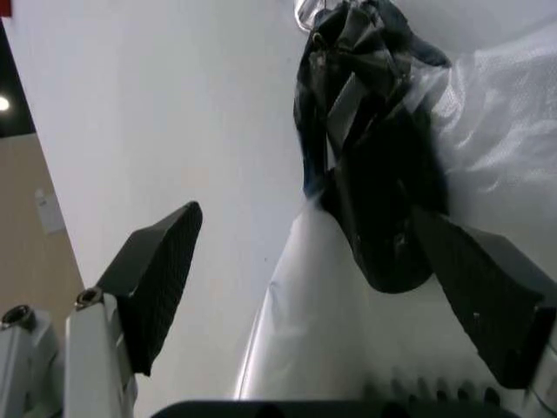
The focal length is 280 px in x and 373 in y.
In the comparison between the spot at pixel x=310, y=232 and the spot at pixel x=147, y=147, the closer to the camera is the spot at pixel x=310, y=232.
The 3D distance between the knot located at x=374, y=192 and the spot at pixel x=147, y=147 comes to 314 mm.
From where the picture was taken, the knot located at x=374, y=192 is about 143 mm away.
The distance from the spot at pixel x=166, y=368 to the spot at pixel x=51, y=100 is 518 mm.
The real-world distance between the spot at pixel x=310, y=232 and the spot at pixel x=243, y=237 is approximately 104 mm.
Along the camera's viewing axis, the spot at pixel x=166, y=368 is 446 mm out.
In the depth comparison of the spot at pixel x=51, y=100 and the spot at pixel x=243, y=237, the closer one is the spot at pixel x=243, y=237.
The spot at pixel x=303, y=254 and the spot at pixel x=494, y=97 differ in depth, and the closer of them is the spot at pixel x=494, y=97.
